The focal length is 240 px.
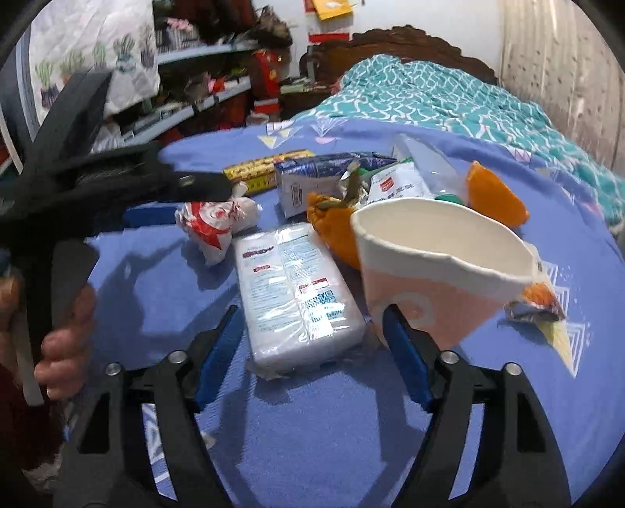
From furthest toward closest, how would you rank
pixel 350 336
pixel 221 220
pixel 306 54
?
pixel 306 54
pixel 221 220
pixel 350 336

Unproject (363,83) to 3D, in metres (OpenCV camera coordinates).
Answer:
(0.347, -1.160, 1.345)

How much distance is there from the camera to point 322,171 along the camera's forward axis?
21.4cm

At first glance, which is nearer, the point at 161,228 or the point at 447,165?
the point at 447,165

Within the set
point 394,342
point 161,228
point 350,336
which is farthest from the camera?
point 161,228

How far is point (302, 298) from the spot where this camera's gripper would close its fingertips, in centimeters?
1.3

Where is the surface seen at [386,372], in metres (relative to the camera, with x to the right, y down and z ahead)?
(0.047, 0.076, 0.133)

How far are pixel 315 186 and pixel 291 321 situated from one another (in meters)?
0.13

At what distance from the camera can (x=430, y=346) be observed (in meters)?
0.08

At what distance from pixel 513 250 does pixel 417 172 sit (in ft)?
0.37

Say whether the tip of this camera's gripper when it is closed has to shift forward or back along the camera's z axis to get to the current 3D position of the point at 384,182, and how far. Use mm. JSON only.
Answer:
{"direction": "forward", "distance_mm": 61}

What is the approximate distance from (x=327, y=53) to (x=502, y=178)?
2.11 meters

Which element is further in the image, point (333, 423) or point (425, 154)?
point (425, 154)

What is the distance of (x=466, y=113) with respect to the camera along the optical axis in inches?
30.18

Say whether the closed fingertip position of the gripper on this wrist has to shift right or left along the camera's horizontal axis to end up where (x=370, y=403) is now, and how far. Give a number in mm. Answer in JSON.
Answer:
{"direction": "right", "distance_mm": 34}

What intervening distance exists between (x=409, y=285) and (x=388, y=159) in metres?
0.19

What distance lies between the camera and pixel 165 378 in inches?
2.28

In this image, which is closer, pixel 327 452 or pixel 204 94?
pixel 327 452

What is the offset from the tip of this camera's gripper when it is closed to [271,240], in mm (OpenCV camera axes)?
(-30, -44, 39)

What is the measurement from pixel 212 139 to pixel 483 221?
60.2cm

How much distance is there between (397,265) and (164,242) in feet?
0.80

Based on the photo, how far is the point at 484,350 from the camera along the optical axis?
0.13 metres

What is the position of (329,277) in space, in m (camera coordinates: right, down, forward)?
(0.010, 0.016, 0.143)

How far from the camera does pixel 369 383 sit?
0.13 m

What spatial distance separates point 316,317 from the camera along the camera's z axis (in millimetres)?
124

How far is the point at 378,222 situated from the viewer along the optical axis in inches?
4.31

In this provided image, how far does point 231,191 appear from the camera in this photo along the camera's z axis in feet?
0.46
